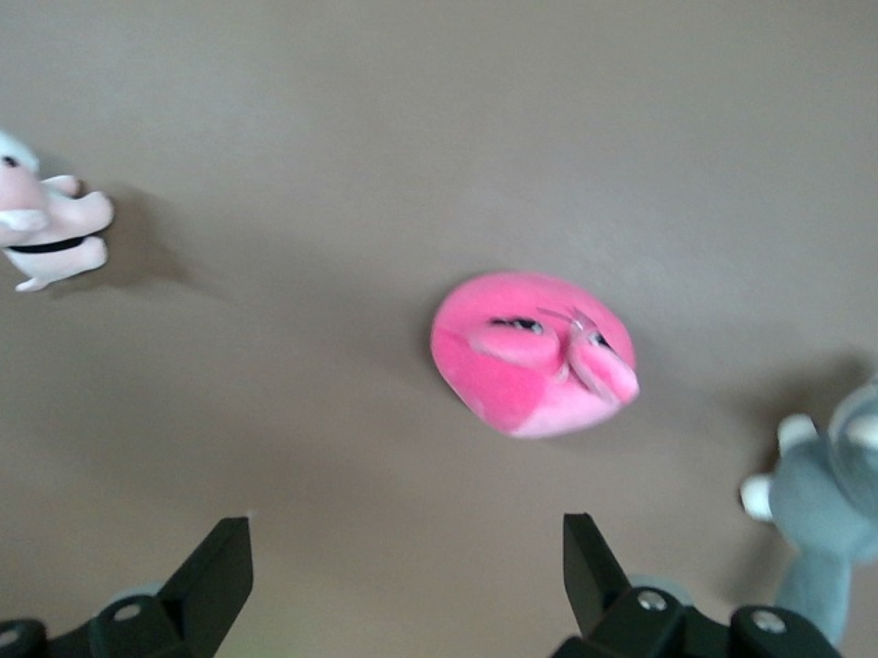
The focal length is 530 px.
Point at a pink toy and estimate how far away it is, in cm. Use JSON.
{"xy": [537, 352], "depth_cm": 39.6}
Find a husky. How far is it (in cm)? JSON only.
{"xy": [829, 516], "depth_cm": 46.3}
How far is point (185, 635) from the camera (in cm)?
11.3
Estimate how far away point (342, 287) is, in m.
0.595
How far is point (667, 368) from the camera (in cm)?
55.2
